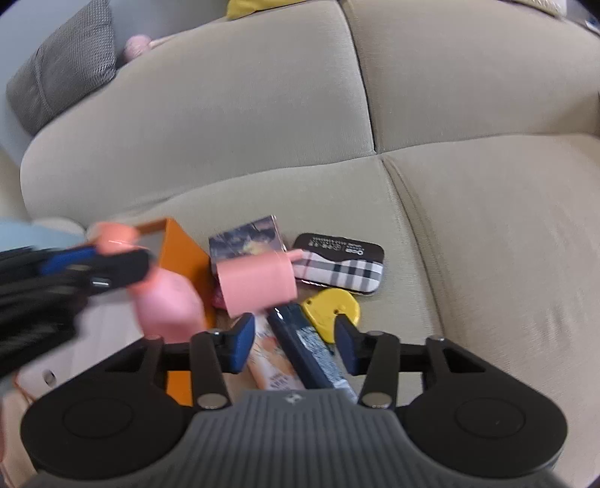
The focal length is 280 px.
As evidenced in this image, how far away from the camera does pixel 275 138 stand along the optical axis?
1.499 feet

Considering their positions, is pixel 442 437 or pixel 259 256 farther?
pixel 259 256

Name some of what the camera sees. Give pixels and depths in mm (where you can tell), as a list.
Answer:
- peach printed tube [273, 369]: 253 mm
- yellow tape measure [333, 307]
- picture box [246, 240]: 324 mm
- pink cylinder [259, 285]: 272 mm
- dark blue tube [317, 358]: 240 mm
- plaid case [341, 266]: 296 mm

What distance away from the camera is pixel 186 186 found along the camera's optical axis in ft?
1.697

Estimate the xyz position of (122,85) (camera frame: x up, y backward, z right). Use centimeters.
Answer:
(32.7, -39.9, -34.3)

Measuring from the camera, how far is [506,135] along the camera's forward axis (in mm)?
381

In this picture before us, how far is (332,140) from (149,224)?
12.91 inches

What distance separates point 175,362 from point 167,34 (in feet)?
2.265

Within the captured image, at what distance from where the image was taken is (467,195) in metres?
0.334

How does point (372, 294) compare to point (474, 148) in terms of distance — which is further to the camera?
point (474, 148)

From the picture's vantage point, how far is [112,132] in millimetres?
445

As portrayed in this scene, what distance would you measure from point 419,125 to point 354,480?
1.643 ft

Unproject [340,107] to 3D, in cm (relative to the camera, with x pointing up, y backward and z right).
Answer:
(23.6, -41.6, 7.5)

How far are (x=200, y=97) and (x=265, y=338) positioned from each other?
0.407 metres

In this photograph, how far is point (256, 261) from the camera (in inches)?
10.96

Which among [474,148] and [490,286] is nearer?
[490,286]

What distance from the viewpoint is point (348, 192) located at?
39.7 centimetres

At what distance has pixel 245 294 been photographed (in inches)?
10.58
